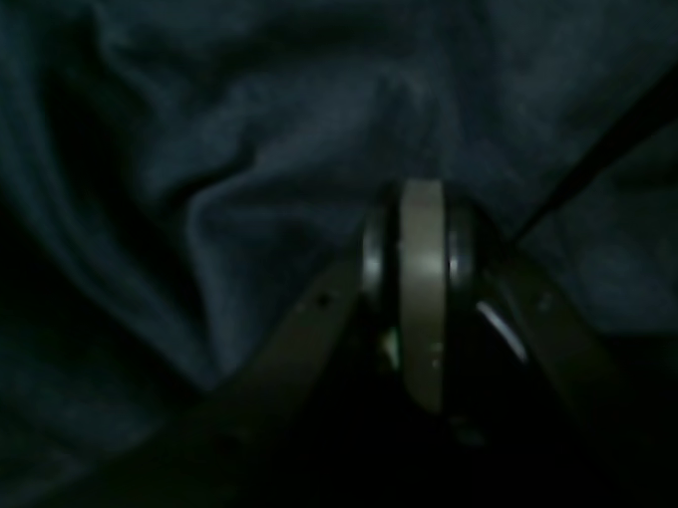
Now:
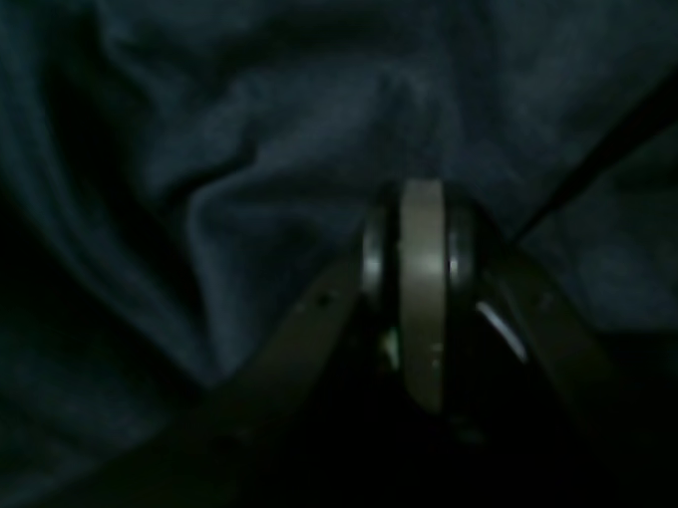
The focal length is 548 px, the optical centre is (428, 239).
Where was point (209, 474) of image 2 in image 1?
on the gripper
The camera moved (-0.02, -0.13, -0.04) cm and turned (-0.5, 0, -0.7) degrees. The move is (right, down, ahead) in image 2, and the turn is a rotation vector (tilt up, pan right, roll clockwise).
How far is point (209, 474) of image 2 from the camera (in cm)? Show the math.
Same point in image 1: it moves with the camera, so can't triangulate
Depth by eye ≈ 5.1 cm
